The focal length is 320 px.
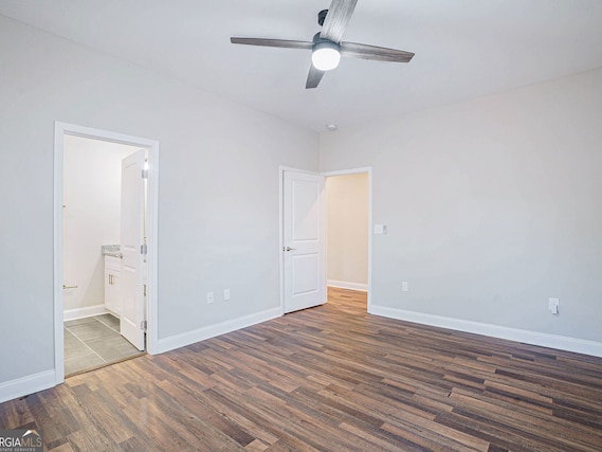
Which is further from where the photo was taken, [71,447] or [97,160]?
[97,160]

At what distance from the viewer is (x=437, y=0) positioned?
2079mm

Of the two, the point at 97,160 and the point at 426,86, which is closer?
the point at 426,86

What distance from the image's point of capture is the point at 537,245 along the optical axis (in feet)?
10.8

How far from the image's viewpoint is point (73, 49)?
2.71 meters

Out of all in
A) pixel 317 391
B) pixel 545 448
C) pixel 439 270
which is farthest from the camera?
pixel 439 270

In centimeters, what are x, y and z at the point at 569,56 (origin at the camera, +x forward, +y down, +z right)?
(276, -154, 244)

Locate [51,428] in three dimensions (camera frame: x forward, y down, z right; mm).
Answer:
(2077, 1286, -1584)

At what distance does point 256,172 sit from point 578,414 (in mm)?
3875

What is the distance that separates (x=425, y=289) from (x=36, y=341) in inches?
158

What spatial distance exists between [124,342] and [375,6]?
3997 mm

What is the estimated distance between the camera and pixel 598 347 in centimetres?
297

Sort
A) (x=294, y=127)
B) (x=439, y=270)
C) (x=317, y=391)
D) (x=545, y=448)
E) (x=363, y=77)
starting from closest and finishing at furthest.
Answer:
(x=545, y=448), (x=317, y=391), (x=363, y=77), (x=439, y=270), (x=294, y=127)

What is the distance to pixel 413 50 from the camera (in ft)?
8.88

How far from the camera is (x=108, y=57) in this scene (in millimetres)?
2904

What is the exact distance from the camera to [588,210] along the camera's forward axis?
302 centimetres

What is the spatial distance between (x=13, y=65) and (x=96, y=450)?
2732 millimetres

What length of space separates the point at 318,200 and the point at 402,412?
11.4ft

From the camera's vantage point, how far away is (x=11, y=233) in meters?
2.45

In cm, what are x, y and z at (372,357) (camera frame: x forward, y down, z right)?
(306, 129, 71)

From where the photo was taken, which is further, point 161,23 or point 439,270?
point 439,270

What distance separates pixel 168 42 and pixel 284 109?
172 centimetres

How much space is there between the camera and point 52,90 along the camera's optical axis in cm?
262
